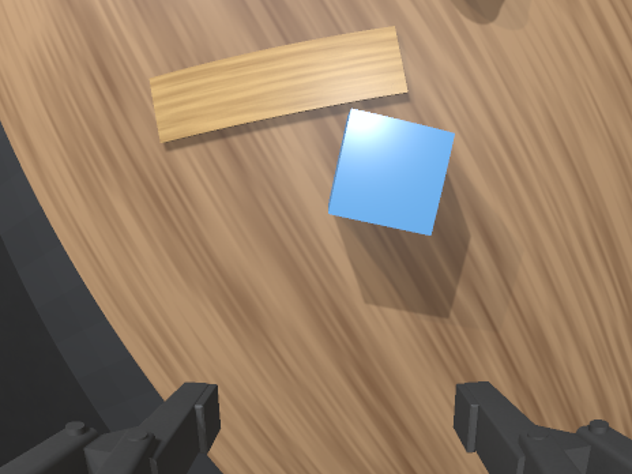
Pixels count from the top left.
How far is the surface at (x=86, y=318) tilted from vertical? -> 90°.
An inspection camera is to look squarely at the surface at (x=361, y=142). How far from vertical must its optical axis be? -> 0°.
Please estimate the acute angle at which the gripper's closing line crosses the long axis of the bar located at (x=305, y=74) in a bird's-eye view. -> 11°.
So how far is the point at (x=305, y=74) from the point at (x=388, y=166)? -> 6 cm.
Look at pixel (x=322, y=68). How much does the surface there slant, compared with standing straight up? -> 90°.
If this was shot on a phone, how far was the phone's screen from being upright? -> 79°.
